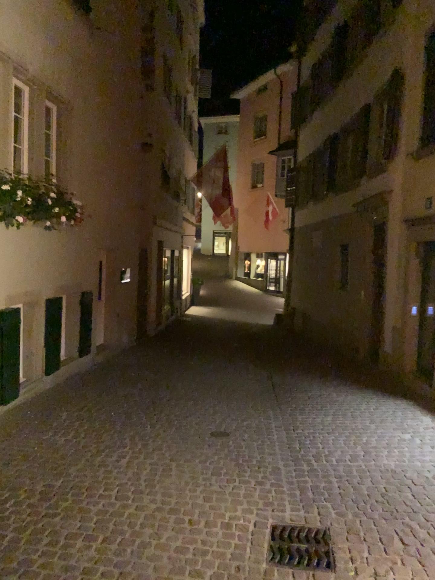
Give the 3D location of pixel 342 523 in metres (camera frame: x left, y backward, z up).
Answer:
(-0.84, -3.23, -1.61)

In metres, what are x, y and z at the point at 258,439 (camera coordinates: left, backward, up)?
(-0.41, -4.70, -1.52)

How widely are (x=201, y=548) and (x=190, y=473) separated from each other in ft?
3.26

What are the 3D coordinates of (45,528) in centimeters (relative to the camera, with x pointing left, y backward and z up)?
(106, -297, -151)

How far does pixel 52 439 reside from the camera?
4.48 meters

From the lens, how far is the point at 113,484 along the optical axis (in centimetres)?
361

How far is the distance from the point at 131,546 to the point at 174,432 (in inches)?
76.1

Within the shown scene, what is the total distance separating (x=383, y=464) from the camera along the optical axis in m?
4.14

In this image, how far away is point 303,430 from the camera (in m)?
4.96

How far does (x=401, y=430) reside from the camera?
497cm

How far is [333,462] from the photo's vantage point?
165 inches

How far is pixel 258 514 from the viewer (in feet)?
10.9

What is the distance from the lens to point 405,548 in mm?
2973

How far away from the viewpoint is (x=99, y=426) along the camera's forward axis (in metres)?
4.90
